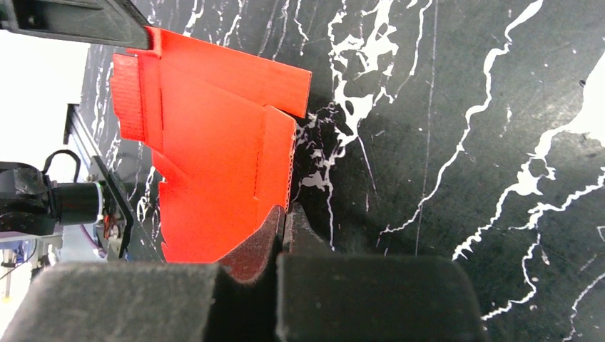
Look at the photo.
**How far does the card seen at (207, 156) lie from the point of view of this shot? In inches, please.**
8.4 in

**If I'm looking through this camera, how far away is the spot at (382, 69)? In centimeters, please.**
16.4 cm

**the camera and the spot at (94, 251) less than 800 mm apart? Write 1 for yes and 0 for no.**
1

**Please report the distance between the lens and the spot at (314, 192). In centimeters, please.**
19.5 cm

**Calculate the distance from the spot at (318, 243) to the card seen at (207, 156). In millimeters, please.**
143 mm

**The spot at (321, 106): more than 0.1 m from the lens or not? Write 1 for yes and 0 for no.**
1

